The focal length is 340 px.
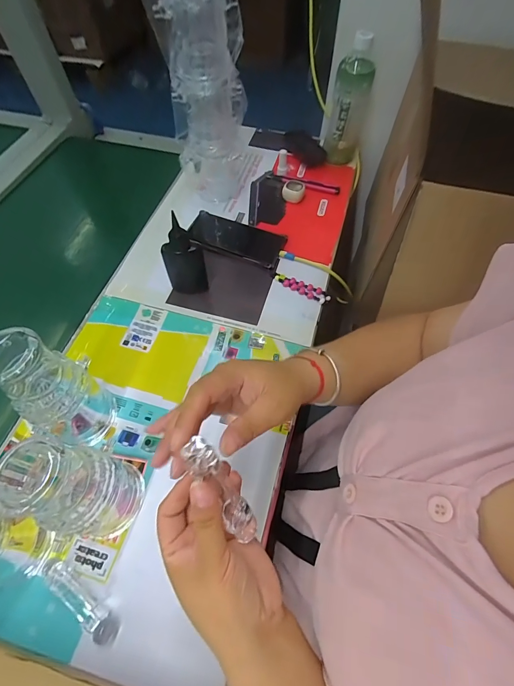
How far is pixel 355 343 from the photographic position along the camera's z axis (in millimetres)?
377

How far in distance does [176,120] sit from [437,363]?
21.08 inches

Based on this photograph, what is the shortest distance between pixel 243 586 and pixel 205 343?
0.319 m

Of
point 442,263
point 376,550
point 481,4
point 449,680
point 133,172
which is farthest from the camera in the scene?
point 133,172

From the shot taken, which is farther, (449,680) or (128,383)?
(128,383)

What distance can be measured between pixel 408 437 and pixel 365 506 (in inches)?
2.39

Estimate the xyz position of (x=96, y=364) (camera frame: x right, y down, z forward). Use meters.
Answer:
(-0.221, 0.030, 0.473)

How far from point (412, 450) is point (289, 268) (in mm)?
406

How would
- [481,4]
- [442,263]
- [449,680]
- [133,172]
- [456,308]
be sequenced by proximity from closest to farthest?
1. [449,680]
2. [456,308]
3. [442,263]
4. [481,4]
5. [133,172]

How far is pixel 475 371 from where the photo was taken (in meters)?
0.240

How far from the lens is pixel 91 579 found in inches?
13.89

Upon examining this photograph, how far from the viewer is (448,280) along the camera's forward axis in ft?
1.422

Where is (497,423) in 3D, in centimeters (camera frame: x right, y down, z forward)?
(14.7, 4.9, 21.1)

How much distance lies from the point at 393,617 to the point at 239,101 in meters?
0.637

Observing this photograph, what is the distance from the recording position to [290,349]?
49.3 centimetres

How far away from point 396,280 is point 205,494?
0.353 metres

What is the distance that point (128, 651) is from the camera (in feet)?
1.079

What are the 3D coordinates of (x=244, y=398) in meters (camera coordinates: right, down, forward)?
(-0.010, 0.044, 0.275)

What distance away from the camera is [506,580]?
168 millimetres

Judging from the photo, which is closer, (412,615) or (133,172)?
(412,615)

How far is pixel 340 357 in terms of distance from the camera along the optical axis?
0.366 m

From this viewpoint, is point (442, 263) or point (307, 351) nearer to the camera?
point (307, 351)

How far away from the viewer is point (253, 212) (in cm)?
64.7
